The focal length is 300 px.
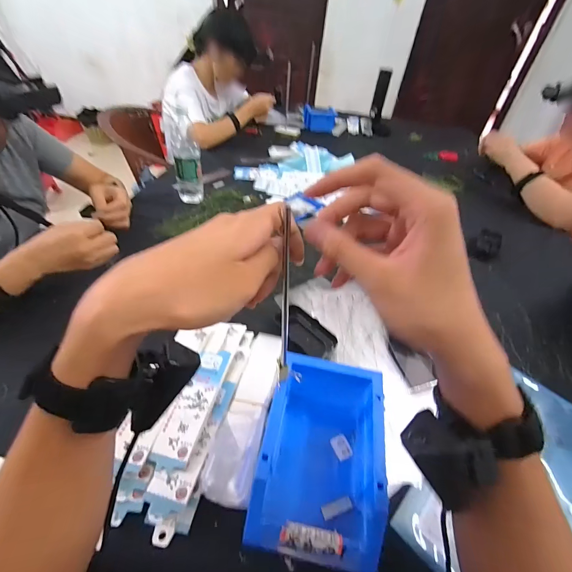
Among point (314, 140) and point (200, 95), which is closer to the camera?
point (200, 95)

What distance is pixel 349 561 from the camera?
0.28 meters

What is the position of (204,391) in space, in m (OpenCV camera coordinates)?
(-0.107, 0.138, 0.393)

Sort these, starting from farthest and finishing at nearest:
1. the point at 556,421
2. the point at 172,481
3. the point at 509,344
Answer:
the point at 509,344
the point at 556,421
the point at 172,481

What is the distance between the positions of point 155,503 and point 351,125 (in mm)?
1762

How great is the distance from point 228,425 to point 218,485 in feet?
0.21

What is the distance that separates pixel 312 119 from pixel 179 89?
63.1 centimetres

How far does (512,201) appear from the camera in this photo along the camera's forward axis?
104.3cm

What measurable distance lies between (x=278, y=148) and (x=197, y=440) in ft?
3.46

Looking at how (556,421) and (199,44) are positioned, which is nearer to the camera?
(556,421)

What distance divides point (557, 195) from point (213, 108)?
4.476 ft

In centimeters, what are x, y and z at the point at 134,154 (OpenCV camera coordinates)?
(-72.8, -63.3, 144.0)

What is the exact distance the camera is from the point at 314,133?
1.50 m

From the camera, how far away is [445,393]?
8.75 inches

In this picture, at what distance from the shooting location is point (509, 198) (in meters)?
1.05

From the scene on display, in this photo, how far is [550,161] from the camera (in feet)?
4.18

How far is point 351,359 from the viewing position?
1.581ft

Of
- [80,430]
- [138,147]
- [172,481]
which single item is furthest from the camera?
[138,147]

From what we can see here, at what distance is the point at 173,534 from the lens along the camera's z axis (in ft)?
1.02

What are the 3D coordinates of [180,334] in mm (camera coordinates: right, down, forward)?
(-160, 75, 458)

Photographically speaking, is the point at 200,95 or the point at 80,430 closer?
the point at 80,430

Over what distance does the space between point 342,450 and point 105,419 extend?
0.28 metres

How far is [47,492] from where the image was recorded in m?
0.20
